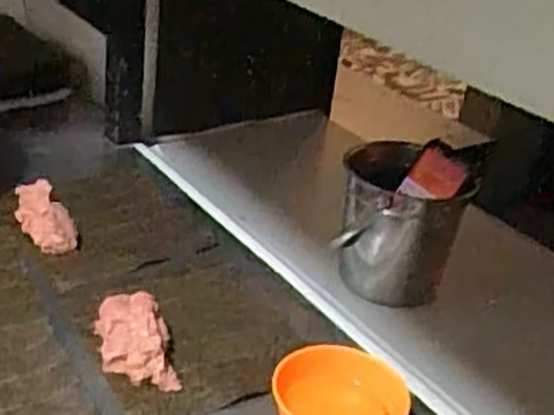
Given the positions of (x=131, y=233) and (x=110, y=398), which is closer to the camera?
(x=110, y=398)

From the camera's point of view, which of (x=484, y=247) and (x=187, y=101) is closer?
(x=484, y=247)

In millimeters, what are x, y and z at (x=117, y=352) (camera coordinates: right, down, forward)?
(-137, 125, 699)

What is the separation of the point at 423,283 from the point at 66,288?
1.205ft

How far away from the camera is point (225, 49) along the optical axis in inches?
42.74

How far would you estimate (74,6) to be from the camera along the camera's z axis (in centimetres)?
108.5

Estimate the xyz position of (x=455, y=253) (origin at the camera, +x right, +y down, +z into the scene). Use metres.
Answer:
(0.183, 0.047, 0.855)

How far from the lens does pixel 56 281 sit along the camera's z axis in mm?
814

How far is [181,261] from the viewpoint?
88.2cm

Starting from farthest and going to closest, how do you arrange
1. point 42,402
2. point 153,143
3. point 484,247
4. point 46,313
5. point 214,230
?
point 153,143
point 214,230
point 484,247
point 46,313
point 42,402

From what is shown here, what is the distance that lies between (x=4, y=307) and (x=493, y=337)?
49.5 cm

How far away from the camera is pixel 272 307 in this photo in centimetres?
82.2

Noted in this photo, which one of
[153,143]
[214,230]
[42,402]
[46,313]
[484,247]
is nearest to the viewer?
[42,402]

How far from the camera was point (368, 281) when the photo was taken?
872 millimetres

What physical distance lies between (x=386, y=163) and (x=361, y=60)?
0.931 ft

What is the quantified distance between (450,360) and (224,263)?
0.848 feet

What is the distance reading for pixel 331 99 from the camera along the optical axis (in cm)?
117.5

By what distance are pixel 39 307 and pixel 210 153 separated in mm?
515

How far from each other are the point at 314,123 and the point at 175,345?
53.6 cm

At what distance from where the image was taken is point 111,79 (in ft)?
3.723

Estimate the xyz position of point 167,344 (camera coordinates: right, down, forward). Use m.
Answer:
(-0.096, 0.119, 0.710)

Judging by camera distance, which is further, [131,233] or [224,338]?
[131,233]

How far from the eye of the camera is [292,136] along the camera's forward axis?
1.213 m
